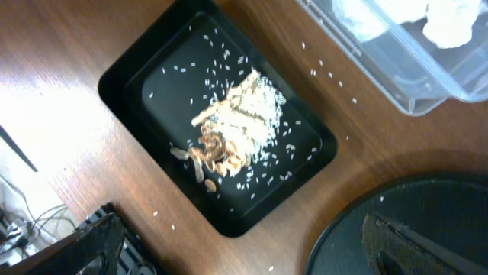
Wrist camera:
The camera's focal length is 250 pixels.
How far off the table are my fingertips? 24.5 centimeters
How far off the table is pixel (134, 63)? 1.7 centimeters
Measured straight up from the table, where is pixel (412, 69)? 2.3 centimeters
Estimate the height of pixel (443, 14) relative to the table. 2.7 centimeters
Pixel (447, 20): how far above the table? 2.7 centimeters
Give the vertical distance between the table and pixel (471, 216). 0.0 centimeters
